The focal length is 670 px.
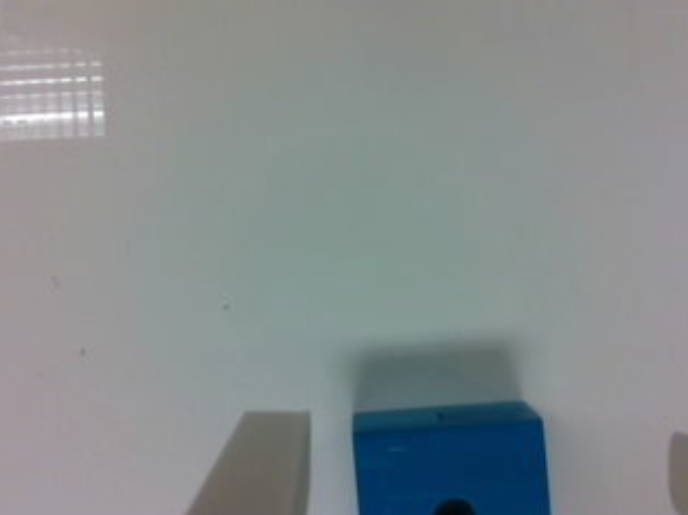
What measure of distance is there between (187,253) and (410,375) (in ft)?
0.336

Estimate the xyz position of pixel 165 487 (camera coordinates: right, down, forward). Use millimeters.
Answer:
(-72, 92, 272)

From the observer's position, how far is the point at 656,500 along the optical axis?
0.270 metres

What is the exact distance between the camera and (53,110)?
268 millimetres

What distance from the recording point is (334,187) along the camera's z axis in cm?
26.9

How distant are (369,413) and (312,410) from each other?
23 millimetres

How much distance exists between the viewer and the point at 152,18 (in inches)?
10.53

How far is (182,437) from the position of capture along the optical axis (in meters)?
0.272

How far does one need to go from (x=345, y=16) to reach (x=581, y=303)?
0.148 meters

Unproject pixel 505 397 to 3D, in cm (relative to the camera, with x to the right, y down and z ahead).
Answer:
(6.4, 5.6, 27.0)

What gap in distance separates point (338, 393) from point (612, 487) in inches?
4.54

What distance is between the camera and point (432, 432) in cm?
24.3

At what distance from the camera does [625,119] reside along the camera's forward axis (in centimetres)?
26.8

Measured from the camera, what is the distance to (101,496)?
10.72 inches

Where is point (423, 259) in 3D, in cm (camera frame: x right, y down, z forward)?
(3.2, 0.1, 27.0)

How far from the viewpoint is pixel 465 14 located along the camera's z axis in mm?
268

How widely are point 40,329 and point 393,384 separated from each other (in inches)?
5.62

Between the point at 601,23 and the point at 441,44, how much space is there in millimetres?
63
